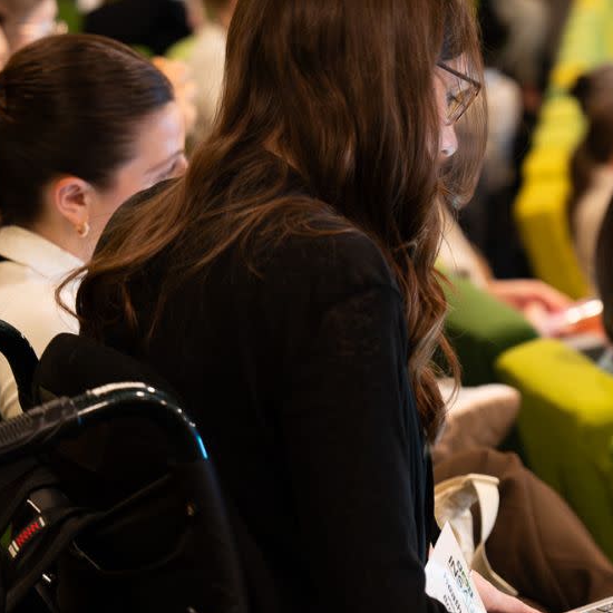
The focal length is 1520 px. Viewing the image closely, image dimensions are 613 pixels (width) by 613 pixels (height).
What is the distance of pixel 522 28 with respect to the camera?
20.1 feet

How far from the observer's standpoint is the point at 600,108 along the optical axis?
353 cm

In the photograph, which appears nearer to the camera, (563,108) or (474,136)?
(474,136)

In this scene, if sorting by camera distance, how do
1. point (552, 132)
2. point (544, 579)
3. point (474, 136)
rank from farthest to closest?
point (552, 132) > point (544, 579) > point (474, 136)

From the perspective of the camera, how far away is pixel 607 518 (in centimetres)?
195

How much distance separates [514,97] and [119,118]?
3370mm

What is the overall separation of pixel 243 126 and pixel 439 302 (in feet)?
0.73

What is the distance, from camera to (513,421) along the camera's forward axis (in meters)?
2.12

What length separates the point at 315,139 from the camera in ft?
3.96

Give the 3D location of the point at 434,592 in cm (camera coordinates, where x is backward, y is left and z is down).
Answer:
(-124, -10, 23)

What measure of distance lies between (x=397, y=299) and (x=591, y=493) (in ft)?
3.02

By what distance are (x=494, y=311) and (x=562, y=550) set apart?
0.72 metres

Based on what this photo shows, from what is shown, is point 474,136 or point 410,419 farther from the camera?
point 474,136

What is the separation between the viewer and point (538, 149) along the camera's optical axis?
153 inches

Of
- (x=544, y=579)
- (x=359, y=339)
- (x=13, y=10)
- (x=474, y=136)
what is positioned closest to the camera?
(x=359, y=339)

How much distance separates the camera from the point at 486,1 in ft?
20.1

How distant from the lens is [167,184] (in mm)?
1362

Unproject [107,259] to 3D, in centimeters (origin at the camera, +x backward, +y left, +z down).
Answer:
(-125, 16, -4)

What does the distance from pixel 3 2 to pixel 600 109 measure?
1542 mm

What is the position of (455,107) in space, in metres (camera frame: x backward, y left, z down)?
(-1.27, -0.12, -0.17)

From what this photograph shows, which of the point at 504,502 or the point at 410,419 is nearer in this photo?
the point at 410,419

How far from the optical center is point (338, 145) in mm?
1201

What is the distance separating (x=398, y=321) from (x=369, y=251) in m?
0.06
